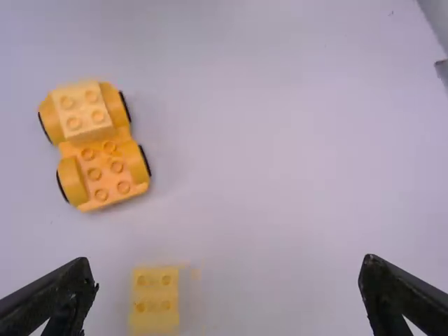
**How big is the sideways gap from the hand to the yellow car @ (103,168), and which way? No need to be exact.**
left by 9 centimeters

**In this wrist-cam shot, is the black wheel @ (141,147) on the left or the right side of the fingers?**
left

**How far forward is the black wheel @ (141,147), measured from the fingertips along where the gripper points? No need to be exact.**
13 centimeters

**How far is the yellow car @ (103,168) beyond where the jaws currently end, along the gripper axis? No need to be exact.**
11 centimeters

